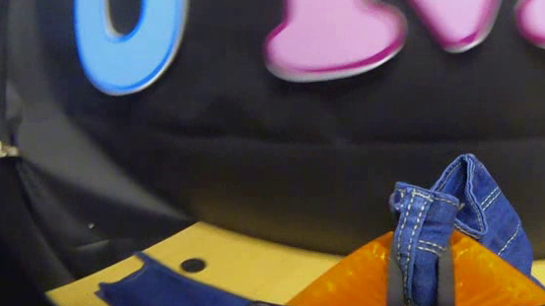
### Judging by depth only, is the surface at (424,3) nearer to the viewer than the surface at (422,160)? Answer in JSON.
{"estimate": true}

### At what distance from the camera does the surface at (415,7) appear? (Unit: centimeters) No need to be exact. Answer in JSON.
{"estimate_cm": 18}

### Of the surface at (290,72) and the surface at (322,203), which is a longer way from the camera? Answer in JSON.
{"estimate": "surface at (322,203)"}

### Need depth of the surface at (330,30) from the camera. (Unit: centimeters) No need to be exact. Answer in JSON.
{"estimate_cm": 22}

